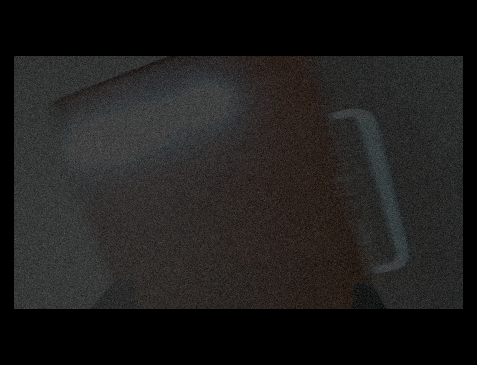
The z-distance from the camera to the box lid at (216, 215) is 34 cm.
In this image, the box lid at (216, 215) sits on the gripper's left.
